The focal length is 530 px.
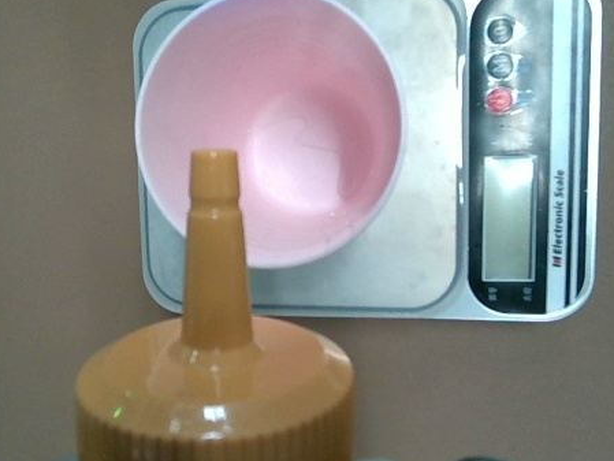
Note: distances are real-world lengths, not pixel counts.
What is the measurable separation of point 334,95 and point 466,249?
89 millimetres

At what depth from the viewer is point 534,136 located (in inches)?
9.06

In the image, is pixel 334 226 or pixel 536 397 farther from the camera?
pixel 536 397

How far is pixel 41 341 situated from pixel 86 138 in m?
0.121

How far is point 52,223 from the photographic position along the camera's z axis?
0.955 feet

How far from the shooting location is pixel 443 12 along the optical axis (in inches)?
8.54

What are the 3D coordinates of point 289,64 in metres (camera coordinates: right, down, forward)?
(-0.006, -0.059, 0.188)

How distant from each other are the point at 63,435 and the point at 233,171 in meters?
0.279

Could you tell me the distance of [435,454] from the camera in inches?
10.56

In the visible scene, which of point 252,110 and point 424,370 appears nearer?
point 252,110

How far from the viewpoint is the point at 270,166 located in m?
0.224

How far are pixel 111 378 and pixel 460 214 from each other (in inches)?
6.71

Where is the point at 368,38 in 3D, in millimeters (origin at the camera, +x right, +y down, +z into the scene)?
(16, -51, 141)

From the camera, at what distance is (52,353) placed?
0.298 m

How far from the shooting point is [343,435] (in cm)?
9.4

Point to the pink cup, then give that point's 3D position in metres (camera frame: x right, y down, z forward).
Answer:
(270, 125), at (-0.016, -0.044, 0.222)

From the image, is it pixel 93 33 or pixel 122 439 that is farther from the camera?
pixel 93 33

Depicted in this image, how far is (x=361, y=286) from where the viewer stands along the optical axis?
0.231m
